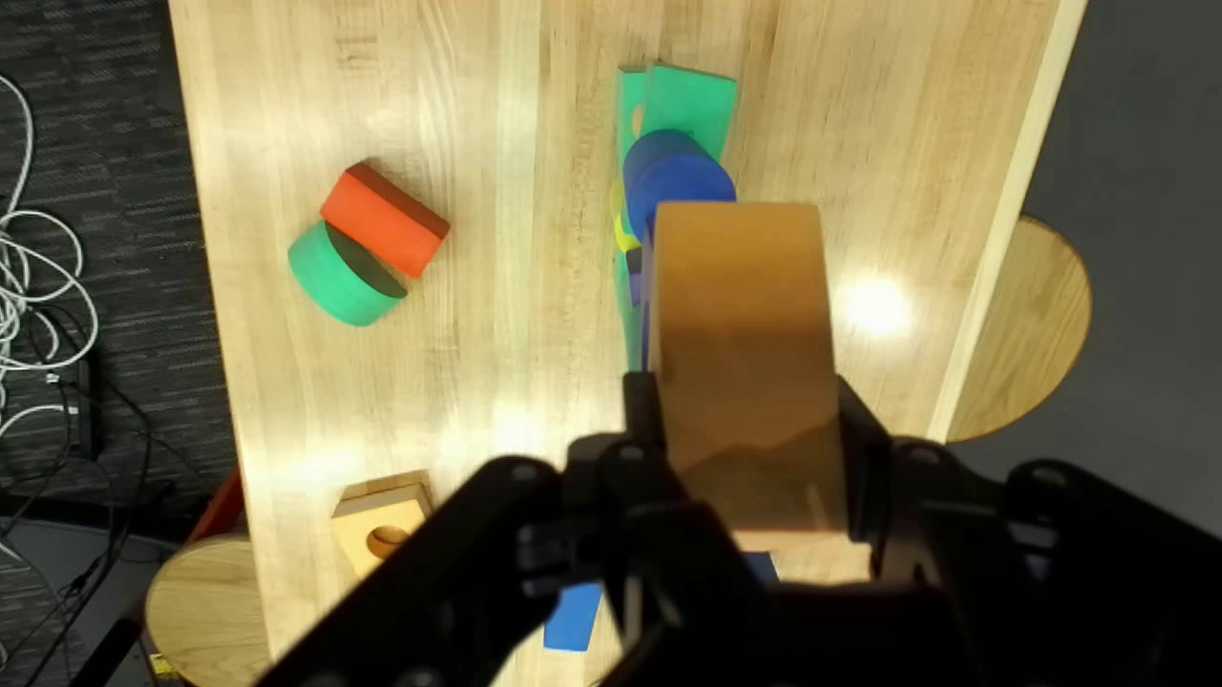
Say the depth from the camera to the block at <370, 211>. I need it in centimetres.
46.2

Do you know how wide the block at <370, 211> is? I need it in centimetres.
4.7

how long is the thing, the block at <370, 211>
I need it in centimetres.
7.5

